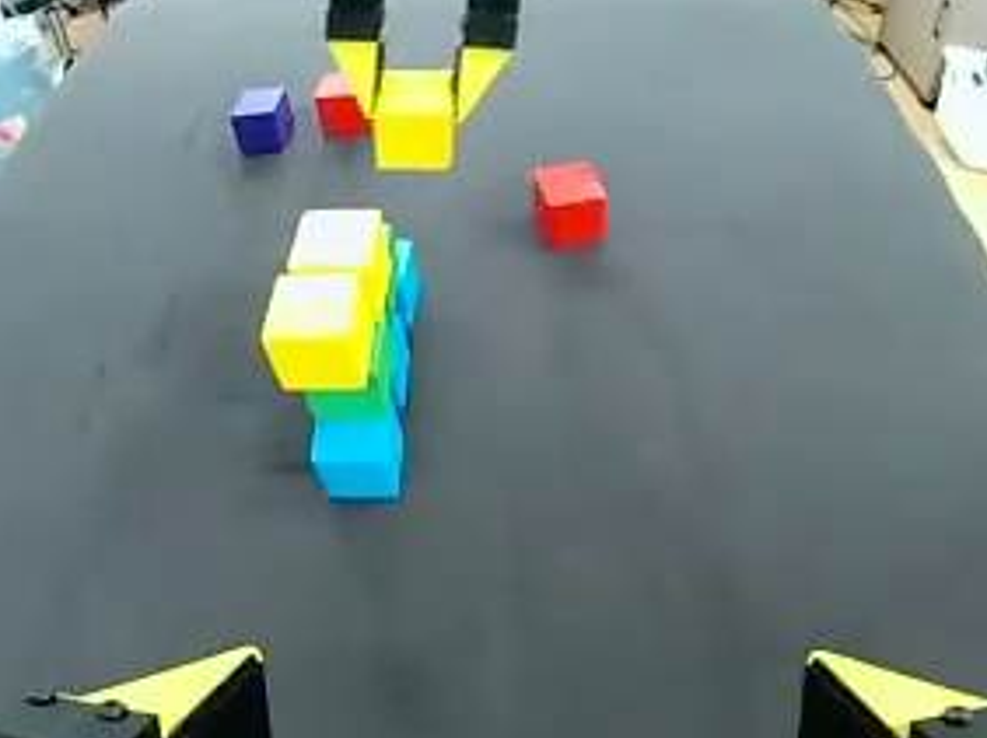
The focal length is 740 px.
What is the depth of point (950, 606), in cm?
26.2
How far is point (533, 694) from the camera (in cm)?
25.1
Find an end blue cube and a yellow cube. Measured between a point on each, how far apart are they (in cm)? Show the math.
End blue cube: pixel (351, 449), depth: about 27.5 cm
Yellow cube: pixel (414, 117), depth: about 27.7 cm
Offset across the image: about 13.3 cm
Depth offset = 27.7 - 27.5 = 0.2 cm
Straight-line distance = sqrt(offset across the image^2 + depth offset^2) = sqrt(13.3^2 + 0.2^2) = 13.3 cm
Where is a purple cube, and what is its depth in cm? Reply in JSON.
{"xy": [260, 117], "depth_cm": 41.1}
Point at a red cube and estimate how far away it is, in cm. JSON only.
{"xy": [572, 194], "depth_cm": 36.0}
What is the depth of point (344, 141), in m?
0.437
